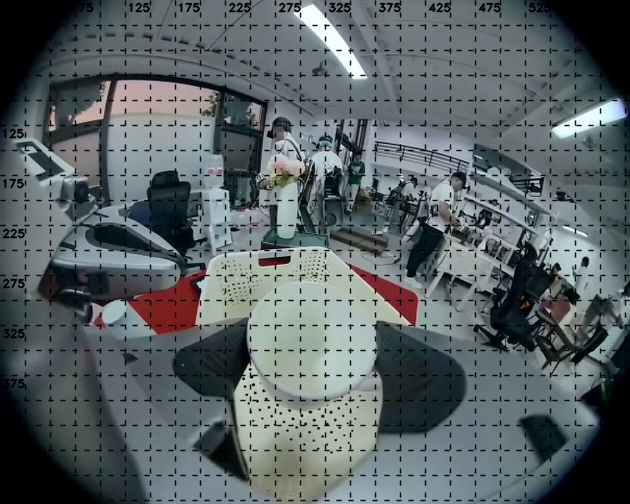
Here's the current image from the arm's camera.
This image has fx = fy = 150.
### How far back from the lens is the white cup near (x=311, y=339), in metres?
0.08 m

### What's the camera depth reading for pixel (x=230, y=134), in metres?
1.99 m

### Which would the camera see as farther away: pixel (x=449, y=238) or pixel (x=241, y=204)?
pixel (x=241, y=204)

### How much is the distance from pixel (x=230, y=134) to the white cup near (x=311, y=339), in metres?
3.17 m

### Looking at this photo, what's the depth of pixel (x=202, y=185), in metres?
1.99 m

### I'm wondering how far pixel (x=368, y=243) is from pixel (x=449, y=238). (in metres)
1.38 m

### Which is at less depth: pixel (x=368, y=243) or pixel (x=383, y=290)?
pixel (x=383, y=290)

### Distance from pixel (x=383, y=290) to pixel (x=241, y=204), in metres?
3.04 m

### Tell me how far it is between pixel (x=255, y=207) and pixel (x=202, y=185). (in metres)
1.09 m

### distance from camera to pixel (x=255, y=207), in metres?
2.84 m

